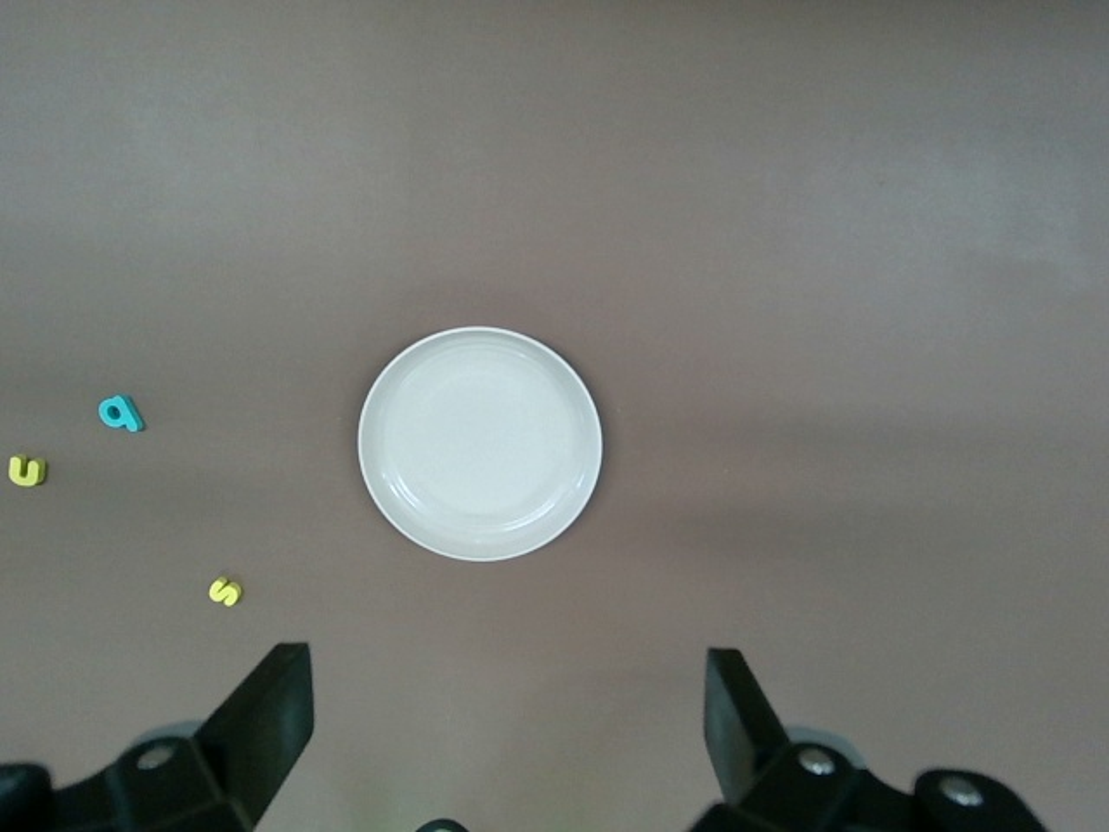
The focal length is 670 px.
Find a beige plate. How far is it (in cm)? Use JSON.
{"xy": [480, 442], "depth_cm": 56.9}
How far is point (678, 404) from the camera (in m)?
0.572
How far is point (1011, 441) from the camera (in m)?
0.587
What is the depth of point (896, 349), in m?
0.566
